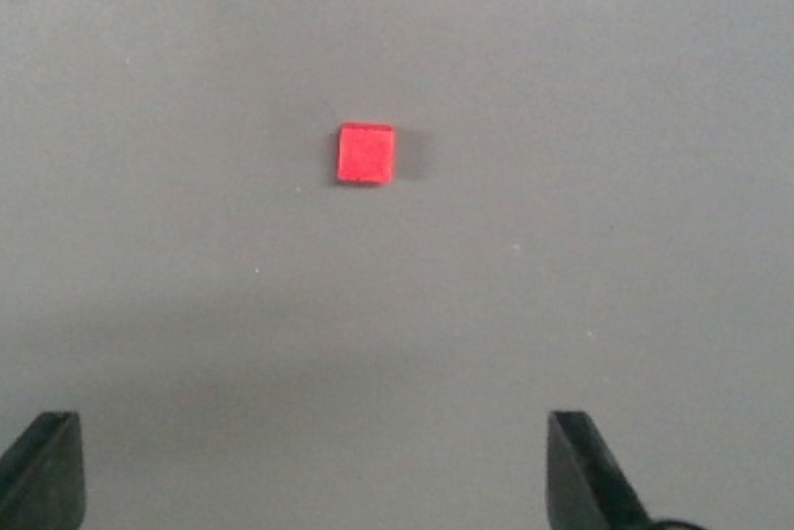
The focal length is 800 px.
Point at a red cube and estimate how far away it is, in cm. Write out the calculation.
Pixel: (367, 152)
Edge pixels: (366, 125), (366, 183)
Size in the image = 183 - 125 = 58 px
True size ~ 4.0 cm
Distance from the camera = focal length * true size / size in the image = 800 * 4.0 / 58 = 55.2 cm
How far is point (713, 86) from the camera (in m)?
0.561
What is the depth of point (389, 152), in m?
0.556
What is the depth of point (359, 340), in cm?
58.5
